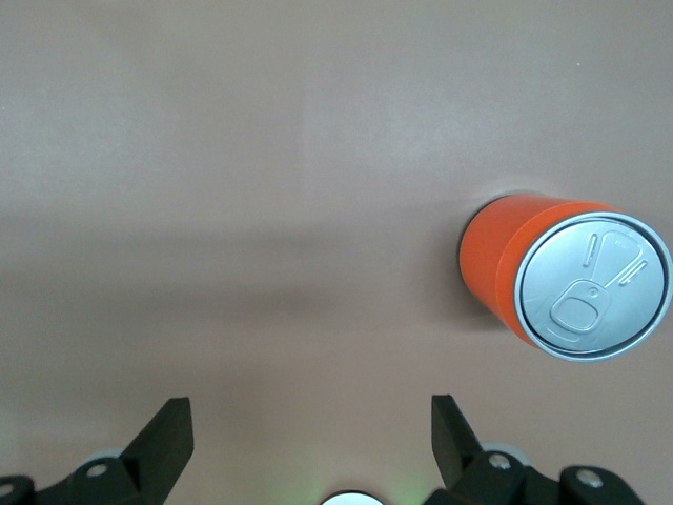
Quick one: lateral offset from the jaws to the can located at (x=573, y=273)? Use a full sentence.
The lateral shift required before the jaws line up with the can located at (x=573, y=273) is 0.258 m to the right.
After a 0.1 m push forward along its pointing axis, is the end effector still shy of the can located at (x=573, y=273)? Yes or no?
Yes.
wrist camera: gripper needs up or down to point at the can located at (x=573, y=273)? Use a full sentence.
Pointing the TCP at the can located at (x=573, y=273) means moving it in the image up.
